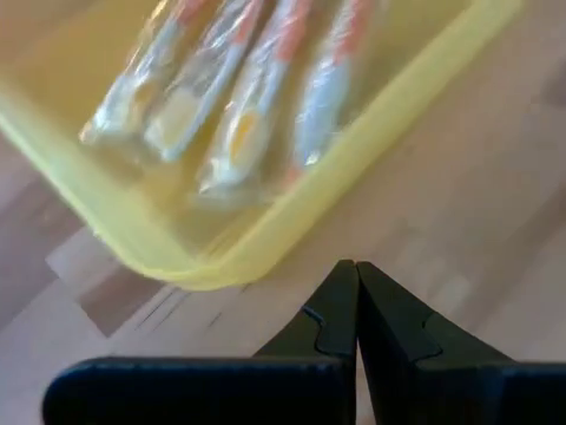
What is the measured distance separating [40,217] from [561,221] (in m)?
0.22

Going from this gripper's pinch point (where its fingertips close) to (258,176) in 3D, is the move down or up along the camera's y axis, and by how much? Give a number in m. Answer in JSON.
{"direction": "up", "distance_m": 0.035}

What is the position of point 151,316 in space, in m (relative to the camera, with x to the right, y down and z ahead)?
(-0.050, 0.040, 0.149)

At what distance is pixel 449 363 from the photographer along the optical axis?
2.07 inches

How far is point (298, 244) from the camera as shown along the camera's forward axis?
15.6 cm

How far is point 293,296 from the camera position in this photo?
14.9 centimetres

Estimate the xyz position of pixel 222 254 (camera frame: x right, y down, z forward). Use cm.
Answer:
(-2.4, 1.7, 15.5)

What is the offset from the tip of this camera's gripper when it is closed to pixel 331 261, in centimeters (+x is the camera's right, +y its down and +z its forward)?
(0.0, 0.0, 4.6)

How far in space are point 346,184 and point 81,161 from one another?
0.11 meters

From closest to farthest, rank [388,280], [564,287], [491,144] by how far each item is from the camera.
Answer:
1. [388,280]
2. [564,287]
3. [491,144]

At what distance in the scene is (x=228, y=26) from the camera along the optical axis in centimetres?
18.4

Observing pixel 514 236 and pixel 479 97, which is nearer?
pixel 514 236

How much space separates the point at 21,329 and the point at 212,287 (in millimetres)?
72

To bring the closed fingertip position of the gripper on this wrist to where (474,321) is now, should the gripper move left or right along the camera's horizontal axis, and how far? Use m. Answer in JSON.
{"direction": "right", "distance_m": 0.055}

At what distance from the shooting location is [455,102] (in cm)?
17.8

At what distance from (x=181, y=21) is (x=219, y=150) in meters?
0.07

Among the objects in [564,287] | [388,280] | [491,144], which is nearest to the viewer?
[388,280]

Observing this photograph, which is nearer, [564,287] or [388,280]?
[388,280]

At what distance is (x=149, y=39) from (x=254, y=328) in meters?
0.14

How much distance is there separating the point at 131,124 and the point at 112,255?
0.184 feet

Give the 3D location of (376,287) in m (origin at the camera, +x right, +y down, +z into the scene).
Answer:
(0.021, 0.017, 0.083)

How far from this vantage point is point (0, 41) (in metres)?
0.20

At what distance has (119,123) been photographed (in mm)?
168

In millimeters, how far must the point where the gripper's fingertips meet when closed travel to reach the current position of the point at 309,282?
44

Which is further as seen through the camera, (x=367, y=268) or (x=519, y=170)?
(x=519, y=170)

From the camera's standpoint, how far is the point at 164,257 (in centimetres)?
15.4

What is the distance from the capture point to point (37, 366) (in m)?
0.14
